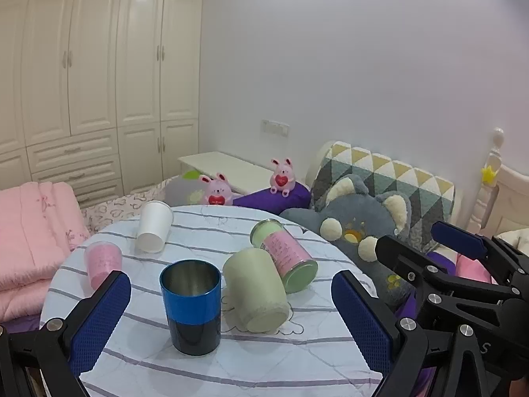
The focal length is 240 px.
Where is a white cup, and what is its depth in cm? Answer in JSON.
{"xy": [156, 216], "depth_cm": 45.7}
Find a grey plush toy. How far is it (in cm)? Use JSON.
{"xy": [354, 218], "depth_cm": 84.2}
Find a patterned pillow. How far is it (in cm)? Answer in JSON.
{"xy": [430, 193], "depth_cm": 72.9}
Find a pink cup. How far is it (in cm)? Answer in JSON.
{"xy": [104, 257], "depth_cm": 33.8}
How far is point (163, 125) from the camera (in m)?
2.037
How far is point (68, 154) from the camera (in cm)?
159.0
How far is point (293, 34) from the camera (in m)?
1.193
